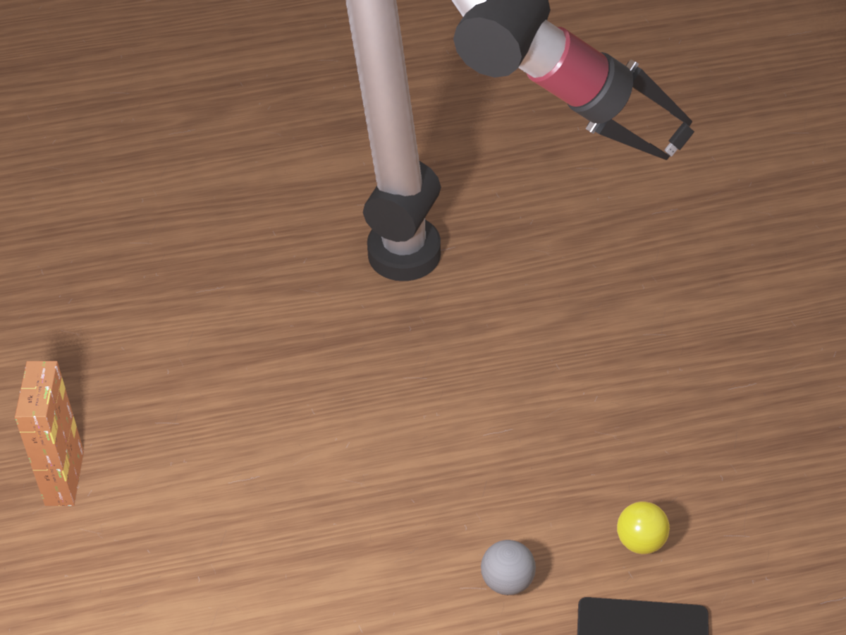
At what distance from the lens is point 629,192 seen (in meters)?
2.457

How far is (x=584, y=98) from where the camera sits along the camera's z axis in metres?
1.879

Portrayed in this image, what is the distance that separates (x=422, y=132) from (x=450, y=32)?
24.6cm

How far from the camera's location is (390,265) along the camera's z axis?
7.632 ft

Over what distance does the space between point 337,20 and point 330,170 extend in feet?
1.172

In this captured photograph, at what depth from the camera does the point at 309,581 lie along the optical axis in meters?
2.026

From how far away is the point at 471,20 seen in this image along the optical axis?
1780 millimetres

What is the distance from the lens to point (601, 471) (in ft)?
6.974

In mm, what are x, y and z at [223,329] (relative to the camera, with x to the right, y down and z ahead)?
(-280, 17, 2296)

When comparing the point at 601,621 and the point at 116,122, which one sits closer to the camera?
the point at 601,621

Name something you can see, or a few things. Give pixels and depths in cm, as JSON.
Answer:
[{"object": "ball", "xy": [643, 528], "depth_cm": 199.8}]

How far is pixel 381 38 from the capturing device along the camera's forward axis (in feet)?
6.735

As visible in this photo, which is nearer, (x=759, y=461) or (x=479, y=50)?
(x=479, y=50)

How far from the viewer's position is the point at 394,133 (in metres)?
2.166

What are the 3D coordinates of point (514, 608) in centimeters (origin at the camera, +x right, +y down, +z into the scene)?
(11.1, 35.4, 199.5)

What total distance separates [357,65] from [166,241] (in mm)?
472

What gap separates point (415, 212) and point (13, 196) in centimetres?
65.0

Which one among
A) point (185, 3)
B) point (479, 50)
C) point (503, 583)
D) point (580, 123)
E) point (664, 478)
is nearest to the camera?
point (479, 50)
